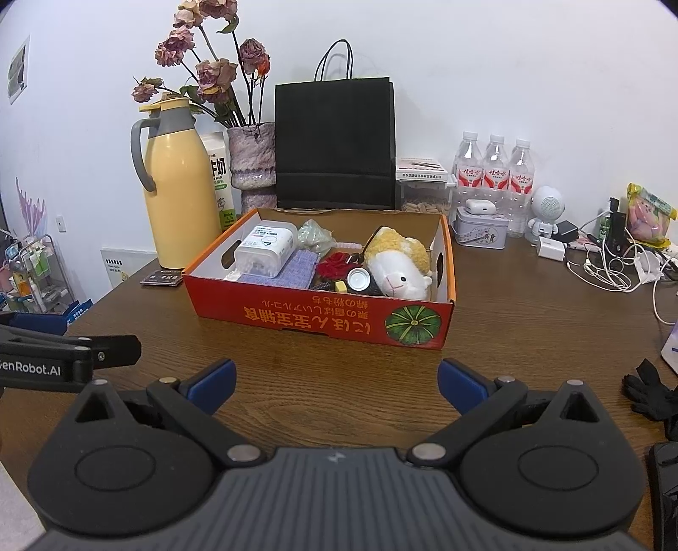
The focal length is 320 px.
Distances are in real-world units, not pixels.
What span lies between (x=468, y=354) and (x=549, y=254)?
14.80 inches

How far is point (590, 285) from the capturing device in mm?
448

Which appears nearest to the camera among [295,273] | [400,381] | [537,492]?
[537,492]

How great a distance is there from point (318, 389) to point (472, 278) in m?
0.318

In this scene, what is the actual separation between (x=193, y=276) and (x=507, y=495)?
387mm

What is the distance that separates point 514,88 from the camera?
51.6 centimetres

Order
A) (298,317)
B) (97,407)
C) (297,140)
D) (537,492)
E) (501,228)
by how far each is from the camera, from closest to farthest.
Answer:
(537,492) < (97,407) < (298,317) < (501,228) < (297,140)

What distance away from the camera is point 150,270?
1.784 ft

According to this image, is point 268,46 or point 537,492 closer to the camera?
point 537,492

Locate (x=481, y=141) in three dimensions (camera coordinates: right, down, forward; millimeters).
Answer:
(318, -315, 602)

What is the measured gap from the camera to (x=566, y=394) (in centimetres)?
6.9

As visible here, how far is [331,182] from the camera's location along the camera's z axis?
2.081 ft

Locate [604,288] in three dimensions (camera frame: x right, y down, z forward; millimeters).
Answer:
(496, 10, 433)

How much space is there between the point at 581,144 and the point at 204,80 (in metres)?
0.832

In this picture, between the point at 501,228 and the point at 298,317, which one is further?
the point at 501,228

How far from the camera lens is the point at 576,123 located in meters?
0.502

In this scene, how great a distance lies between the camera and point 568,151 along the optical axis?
0.541 m

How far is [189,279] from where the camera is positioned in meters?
0.367

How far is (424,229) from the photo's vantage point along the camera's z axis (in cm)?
49.2

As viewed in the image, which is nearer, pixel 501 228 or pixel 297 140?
pixel 501 228

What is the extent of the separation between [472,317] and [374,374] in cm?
16.7

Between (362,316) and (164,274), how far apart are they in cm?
39.1

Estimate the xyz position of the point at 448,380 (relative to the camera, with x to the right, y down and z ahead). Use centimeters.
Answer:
(4.4, 3.9, 11.9)
